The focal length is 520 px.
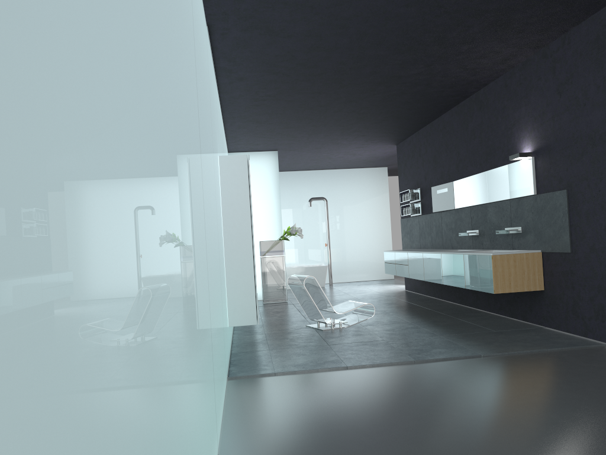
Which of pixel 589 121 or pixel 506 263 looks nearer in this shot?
pixel 589 121

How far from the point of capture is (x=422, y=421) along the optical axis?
13.0 ft

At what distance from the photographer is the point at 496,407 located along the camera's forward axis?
4.17 m

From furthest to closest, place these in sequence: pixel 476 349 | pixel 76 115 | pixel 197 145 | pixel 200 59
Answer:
pixel 476 349 > pixel 200 59 > pixel 197 145 > pixel 76 115

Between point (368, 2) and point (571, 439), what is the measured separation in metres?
4.33

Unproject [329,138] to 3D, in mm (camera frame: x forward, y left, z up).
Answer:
(12246, -628, 2346)

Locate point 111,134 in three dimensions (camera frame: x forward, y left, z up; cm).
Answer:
(107, 39, 21)

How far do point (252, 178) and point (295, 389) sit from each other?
29.1 feet

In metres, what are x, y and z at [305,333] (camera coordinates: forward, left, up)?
(8.05, -0.04, -1.45)

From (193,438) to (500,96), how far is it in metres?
7.61

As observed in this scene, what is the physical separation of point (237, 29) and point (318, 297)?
14.2 ft

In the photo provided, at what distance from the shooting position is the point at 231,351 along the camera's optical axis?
6.97 meters

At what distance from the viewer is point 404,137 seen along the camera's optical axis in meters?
12.6

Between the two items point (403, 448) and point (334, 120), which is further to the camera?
point (334, 120)

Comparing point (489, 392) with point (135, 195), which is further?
point (489, 392)

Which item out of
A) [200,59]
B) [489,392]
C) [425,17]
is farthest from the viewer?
[425,17]

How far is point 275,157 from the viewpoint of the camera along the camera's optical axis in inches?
526

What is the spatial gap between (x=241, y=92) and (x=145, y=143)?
7.07 m

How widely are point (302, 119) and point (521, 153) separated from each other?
4.33m

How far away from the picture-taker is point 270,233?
13326 mm

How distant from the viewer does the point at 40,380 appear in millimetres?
634

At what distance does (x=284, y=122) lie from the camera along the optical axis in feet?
34.0

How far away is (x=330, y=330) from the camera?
26.8 ft
